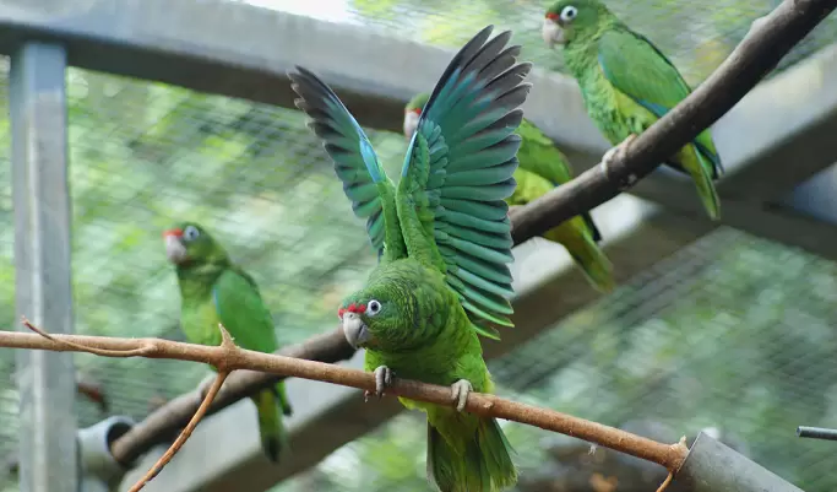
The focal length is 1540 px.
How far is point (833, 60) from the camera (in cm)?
211.3
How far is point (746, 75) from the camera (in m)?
1.64
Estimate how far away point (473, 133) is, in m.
1.58
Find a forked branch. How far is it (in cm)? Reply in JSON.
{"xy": [348, 379], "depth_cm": 142.5}
